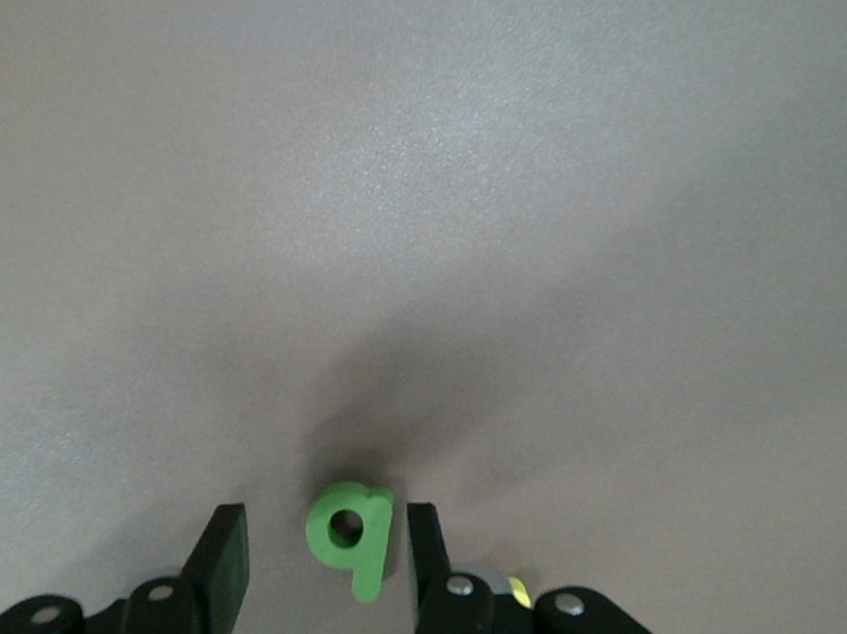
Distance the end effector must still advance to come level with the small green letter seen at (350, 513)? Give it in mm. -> 20
